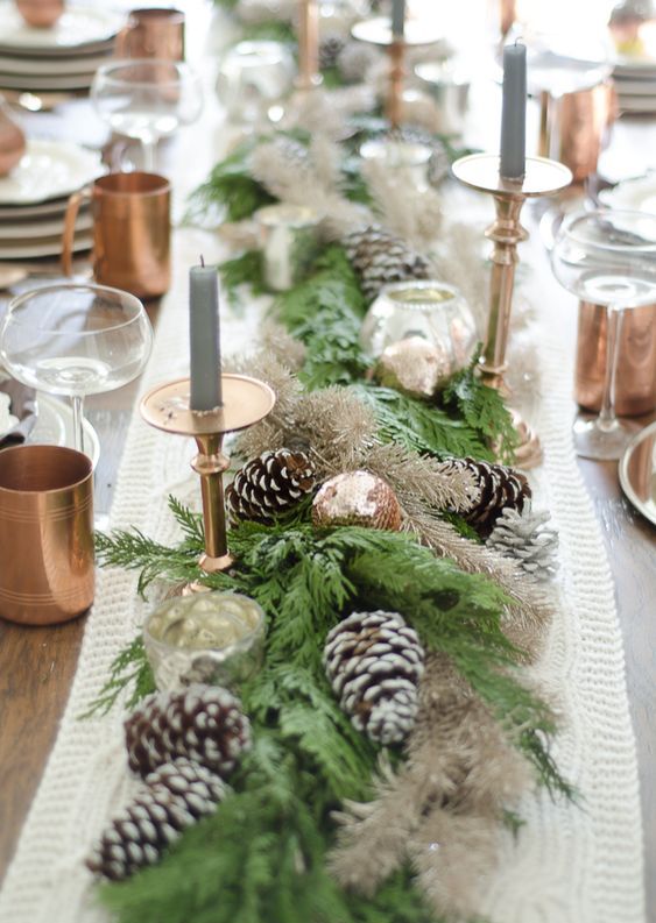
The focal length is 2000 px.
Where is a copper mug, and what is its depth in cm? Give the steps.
Position in the image: (126, 232)
Edge pixels: (115, 174), (138, 297)
Span in pixels = sqrt((138 - 115)**2 + (297 - 174)**2) = 125 px
Real span ~ 11.3 cm
Distance from the camera = focal length * real span / span in pixels = 2000 * 11.3 / 125 = 180.8 cm
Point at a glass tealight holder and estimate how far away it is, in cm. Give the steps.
Position in the image: (205, 639)
Edge pixels: (146, 648), (263, 630)
Span in pixels = sqrt((263 - 146)**2 + (648 - 630)**2) = 118 px
Real span ~ 7.0 cm
Distance from the camera = focal length * real span / span in pixels = 2000 * 7.0 / 118 = 118.6 cm
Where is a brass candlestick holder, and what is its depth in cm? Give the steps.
Position in the image: (507, 261)
Edge pixels: (498, 156), (521, 466)
Span in pixels = sqrt((521 - 498)**2 + (466 - 156)**2) = 311 px
Real span ~ 22.5 cm
Distance from the camera = focal length * real span / span in pixels = 2000 * 22.5 / 311 = 144.7 cm
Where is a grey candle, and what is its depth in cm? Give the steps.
Position in the image: (204, 339)
Edge pixels: (203, 265), (206, 409)
Span in pixels = sqrt((206 - 203)**2 + (409 - 265)**2) = 144 px
Real span ~ 8.4 cm
Distance from the camera = focal length * real span / span in pixels = 2000 * 8.4 / 144 = 116.7 cm
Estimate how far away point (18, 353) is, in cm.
138.0
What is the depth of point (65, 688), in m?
1.249
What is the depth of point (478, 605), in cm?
121.8
